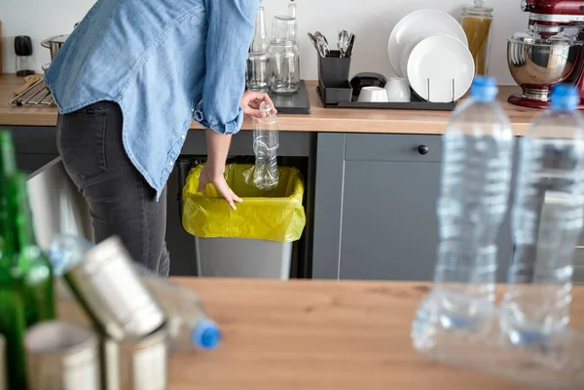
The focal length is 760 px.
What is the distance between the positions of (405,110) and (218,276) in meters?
0.78

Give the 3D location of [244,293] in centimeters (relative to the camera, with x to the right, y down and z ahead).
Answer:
(-7, 14, 109)

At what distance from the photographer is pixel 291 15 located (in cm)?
265

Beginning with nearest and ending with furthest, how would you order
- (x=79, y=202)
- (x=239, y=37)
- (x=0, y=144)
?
(x=0, y=144)
(x=239, y=37)
(x=79, y=202)

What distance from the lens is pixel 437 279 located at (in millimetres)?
1016

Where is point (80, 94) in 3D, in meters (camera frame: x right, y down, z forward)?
(-0.44, -0.21, 1.57)

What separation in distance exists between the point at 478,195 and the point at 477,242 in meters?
0.07

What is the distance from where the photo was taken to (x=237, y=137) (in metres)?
2.27

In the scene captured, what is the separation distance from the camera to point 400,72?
8.68 feet

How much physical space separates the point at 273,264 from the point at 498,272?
74cm

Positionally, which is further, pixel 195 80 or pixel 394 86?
pixel 394 86

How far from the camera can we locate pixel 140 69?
1.58m

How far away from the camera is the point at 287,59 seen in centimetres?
249

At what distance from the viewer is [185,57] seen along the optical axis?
164 centimetres

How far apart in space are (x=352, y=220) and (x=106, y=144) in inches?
37.4

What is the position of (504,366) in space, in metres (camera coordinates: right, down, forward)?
(0.26, 0.21, 0.91)

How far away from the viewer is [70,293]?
0.80m

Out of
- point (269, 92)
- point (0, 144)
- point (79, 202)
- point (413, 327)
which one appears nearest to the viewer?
point (0, 144)

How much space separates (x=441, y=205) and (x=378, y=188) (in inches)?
50.0

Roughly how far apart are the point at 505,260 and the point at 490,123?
4.83 ft

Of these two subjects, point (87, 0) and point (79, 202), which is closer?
point (79, 202)

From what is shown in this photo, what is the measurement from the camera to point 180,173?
2.52 metres
